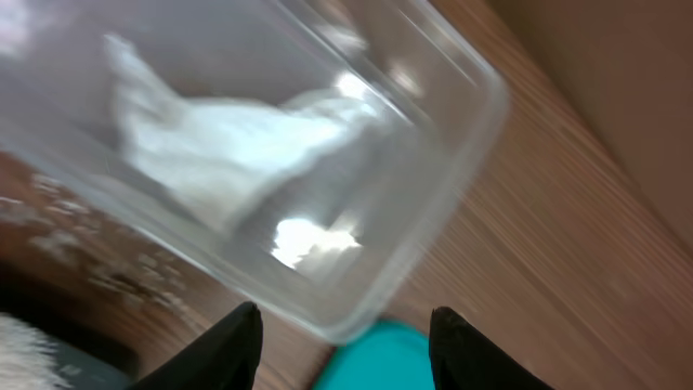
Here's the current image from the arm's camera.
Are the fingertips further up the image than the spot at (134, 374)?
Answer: yes
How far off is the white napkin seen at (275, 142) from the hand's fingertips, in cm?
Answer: 16.8 cm
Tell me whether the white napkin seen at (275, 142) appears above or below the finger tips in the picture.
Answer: above
